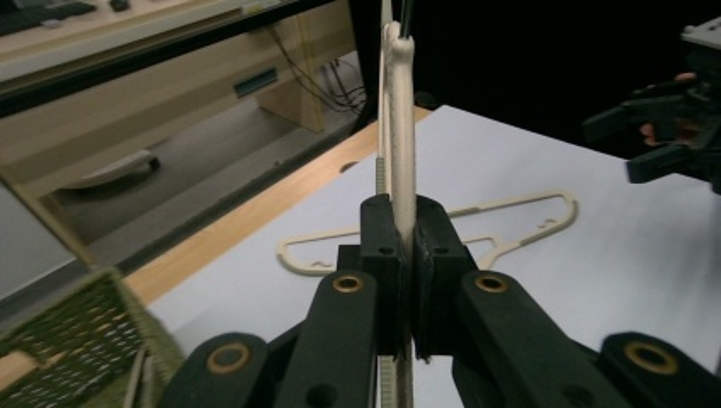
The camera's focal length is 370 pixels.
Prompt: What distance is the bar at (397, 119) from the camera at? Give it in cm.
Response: 8.9

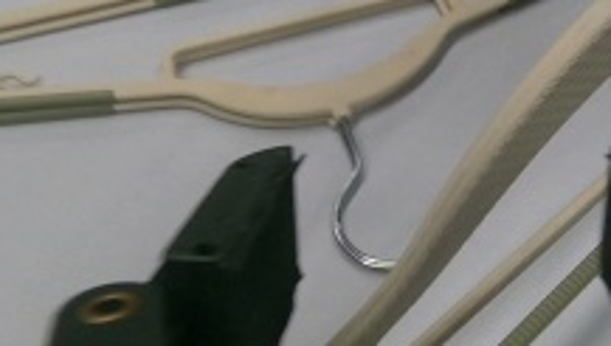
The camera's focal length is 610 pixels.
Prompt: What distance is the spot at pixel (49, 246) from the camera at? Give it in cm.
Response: 26.9

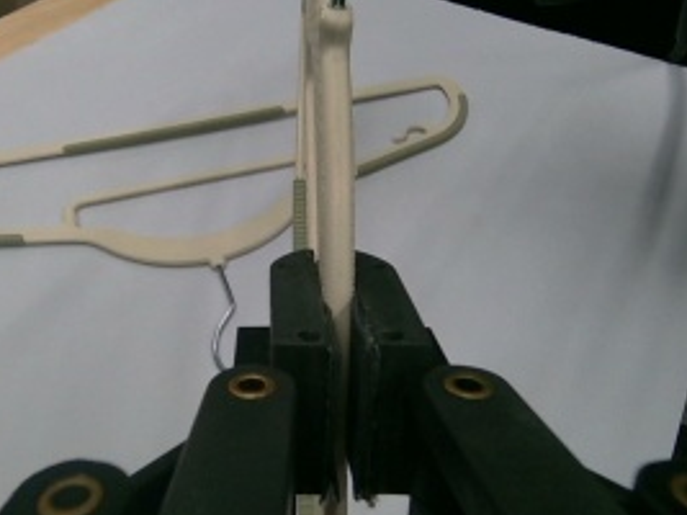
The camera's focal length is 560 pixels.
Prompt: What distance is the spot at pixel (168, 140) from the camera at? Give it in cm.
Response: 36.1

